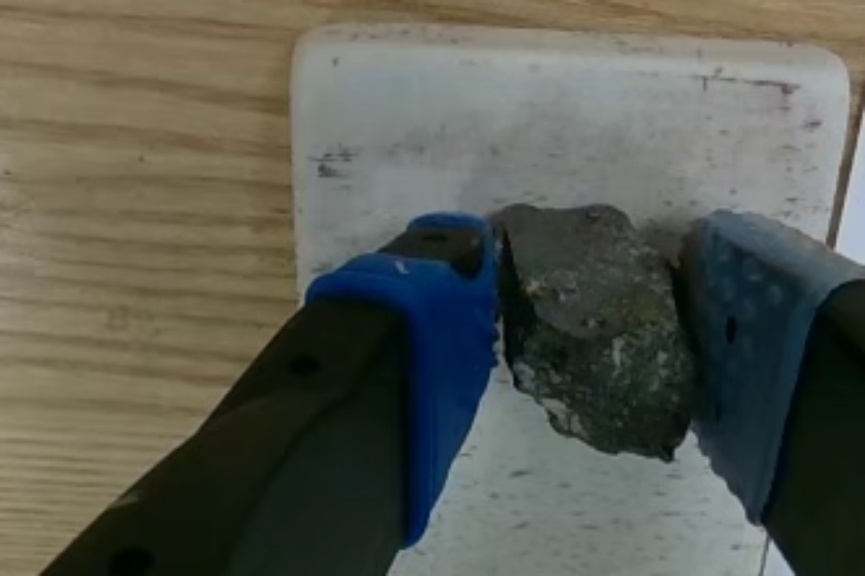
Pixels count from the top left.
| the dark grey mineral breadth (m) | 0.02 |
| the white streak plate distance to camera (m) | 0.11 |
